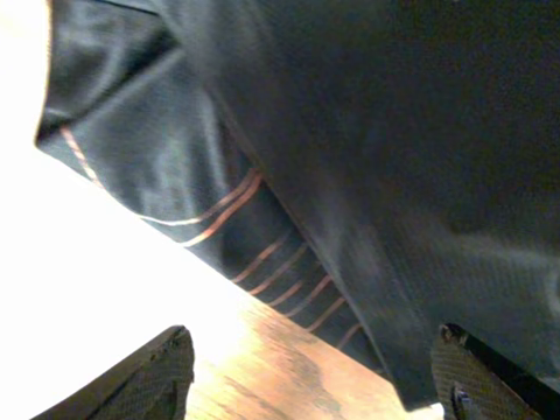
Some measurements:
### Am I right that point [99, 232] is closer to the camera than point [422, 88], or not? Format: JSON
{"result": false}

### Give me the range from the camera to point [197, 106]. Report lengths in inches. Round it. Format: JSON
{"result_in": 4}

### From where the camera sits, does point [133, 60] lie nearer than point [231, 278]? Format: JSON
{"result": true}

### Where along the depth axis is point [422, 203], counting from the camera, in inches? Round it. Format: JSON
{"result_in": 5}

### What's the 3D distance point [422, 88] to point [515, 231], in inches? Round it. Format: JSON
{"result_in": 2}

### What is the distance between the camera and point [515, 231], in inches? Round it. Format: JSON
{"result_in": 5}

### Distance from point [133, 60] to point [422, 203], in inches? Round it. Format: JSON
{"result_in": 4}

